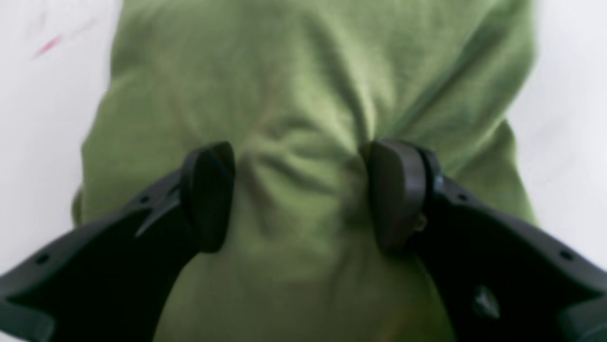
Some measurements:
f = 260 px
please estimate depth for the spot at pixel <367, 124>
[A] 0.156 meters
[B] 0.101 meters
[B] 0.101 meters

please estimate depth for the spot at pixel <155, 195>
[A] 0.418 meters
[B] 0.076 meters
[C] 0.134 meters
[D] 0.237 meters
[B] 0.076 meters

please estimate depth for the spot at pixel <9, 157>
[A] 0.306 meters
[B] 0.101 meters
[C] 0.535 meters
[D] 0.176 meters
[D] 0.176 meters

